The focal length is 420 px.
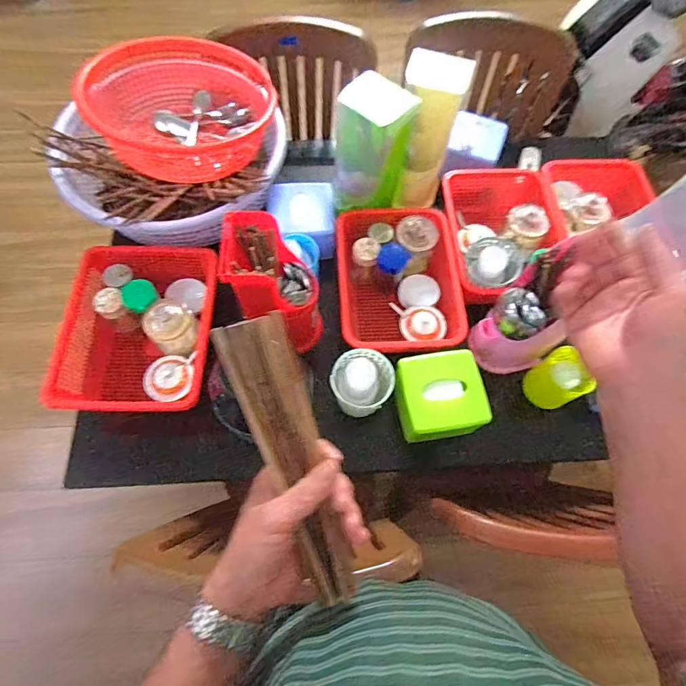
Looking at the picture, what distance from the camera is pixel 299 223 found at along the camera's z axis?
864 millimetres

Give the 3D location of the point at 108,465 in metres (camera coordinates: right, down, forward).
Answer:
(-0.419, 0.218, 0.755)

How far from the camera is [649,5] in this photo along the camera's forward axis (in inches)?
40.62

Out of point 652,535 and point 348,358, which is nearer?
point 652,535

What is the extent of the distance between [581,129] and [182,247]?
128.8cm

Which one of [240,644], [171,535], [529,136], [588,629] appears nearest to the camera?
[240,644]

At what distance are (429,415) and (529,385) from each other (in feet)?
0.732

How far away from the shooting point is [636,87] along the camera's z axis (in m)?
1.228

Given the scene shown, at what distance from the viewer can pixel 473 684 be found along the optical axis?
264mm

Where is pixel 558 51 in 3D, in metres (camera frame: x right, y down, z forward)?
(0.475, -0.645, 0.935)

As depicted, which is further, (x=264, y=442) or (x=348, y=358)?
(x=348, y=358)

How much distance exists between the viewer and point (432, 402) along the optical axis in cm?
69.8

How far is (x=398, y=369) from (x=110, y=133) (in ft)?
2.094

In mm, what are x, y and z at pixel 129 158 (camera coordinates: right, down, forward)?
(-384, -331, 760)

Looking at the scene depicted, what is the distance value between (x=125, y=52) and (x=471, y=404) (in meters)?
0.855

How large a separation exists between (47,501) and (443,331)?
1854 millimetres

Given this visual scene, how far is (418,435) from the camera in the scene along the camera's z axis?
0.686 m

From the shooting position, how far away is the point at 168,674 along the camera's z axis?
0.326 meters

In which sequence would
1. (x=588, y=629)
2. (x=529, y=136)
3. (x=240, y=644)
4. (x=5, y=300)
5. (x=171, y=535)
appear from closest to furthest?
1. (x=240, y=644)
2. (x=171, y=535)
3. (x=588, y=629)
4. (x=529, y=136)
5. (x=5, y=300)

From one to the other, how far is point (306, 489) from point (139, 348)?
1.961ft

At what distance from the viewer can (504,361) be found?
74.7 cm

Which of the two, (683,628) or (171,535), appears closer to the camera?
(683,628)

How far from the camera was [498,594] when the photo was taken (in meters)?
0.766
